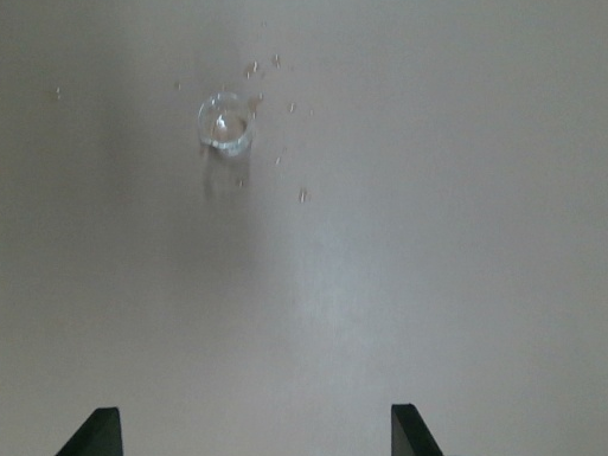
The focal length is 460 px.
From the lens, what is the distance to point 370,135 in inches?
19.84

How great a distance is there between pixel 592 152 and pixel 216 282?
0.438 meters

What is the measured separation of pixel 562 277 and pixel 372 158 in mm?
250

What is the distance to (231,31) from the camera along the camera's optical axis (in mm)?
499

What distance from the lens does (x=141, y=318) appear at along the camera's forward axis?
490 millimetres

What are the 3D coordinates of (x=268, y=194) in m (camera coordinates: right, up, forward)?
(-0.039, 0.036, 0.499)

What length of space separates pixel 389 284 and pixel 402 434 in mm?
377

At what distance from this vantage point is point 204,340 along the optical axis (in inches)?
19.42

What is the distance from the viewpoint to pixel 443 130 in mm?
507

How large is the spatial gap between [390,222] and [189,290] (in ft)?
0.760

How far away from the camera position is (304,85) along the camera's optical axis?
0.501 metres

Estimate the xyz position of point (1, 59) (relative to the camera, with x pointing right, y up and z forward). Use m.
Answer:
(-0.327, 0.182, 0.487)

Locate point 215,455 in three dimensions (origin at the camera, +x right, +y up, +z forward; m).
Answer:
(-0.098, -0.251, 0.492)

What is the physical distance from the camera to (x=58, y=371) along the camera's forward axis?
485mm

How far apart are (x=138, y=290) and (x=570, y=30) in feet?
1.811

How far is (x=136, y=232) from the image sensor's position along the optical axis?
492mm

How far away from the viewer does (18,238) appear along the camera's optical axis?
1.593 feet

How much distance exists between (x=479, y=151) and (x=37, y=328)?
521mm
